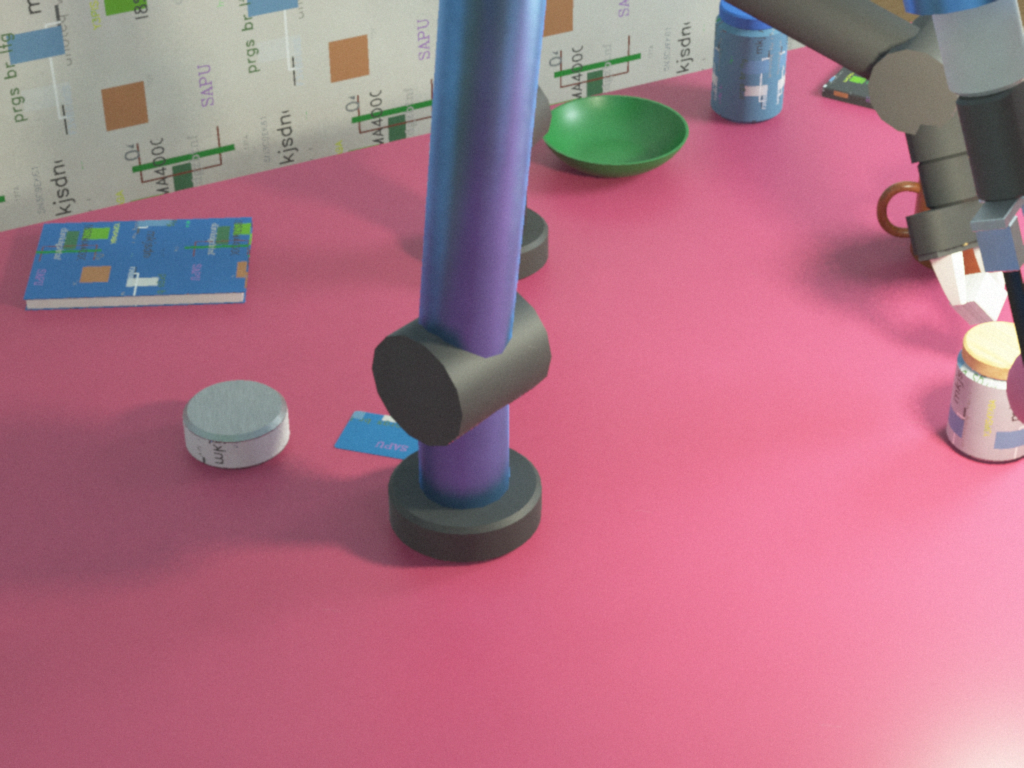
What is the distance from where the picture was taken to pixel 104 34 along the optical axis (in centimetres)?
219.6

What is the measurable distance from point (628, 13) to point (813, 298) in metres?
0.790

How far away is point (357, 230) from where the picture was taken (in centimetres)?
192.3

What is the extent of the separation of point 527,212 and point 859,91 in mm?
465

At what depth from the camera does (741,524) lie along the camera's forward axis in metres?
1.552

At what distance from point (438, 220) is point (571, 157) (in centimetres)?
61.9

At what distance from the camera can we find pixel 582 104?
81.49 inches

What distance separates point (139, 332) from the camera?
177.8 cm

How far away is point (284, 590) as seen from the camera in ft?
4.890

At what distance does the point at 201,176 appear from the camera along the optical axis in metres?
2.345

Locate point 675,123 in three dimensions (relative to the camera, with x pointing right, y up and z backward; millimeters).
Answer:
(168, 267, -2040)

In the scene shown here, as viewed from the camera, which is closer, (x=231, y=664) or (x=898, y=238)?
(x=231, y=664)

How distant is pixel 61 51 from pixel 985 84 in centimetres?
138.6

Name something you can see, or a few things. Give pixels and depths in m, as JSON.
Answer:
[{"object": "jar", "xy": [747, 67], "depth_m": 2.056}, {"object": "bowl", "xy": [615, 135], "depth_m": 2.068}]

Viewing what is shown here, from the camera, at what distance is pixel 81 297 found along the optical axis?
180.4 centimetres

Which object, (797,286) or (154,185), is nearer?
(797,286)

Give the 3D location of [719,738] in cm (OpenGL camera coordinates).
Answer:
(14.2, -24.3, -136.2)

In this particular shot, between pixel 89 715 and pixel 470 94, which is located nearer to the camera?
pixel 470 94
